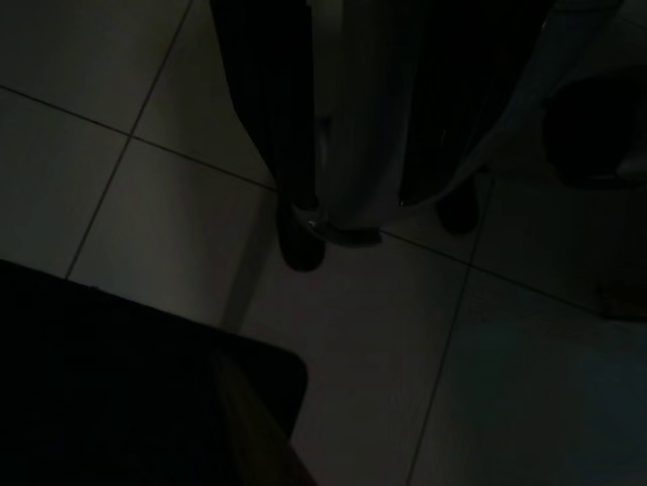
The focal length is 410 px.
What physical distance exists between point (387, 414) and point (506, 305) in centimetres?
24.2

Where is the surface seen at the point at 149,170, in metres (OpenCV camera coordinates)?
(-0.244, -0.094, 0.570)

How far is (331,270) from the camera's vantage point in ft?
1.970

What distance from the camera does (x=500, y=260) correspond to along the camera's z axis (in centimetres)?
62.8

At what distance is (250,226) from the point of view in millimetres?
585

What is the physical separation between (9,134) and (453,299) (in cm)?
68.4

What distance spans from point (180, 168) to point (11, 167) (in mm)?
242

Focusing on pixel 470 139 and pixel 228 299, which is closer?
pixel 470 139

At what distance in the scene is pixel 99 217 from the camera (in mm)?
571

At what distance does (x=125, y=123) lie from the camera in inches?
22.65

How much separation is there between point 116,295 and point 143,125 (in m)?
0.241

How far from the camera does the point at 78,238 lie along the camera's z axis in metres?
0.567

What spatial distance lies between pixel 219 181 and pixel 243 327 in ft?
0.685

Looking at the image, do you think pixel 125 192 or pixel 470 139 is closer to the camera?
pixel 470 139

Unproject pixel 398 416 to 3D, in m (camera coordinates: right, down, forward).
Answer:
(0.111, 0.264, 0.605)

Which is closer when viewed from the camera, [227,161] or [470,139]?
[470,139]

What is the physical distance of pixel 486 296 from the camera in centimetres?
61.5

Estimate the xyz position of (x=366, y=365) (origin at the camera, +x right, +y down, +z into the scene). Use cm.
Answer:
(6.3, 18.6, 60.2)

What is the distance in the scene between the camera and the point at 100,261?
1.880 feet

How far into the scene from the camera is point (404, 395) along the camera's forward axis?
605 millimetres

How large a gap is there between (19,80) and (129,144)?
0.623 feet
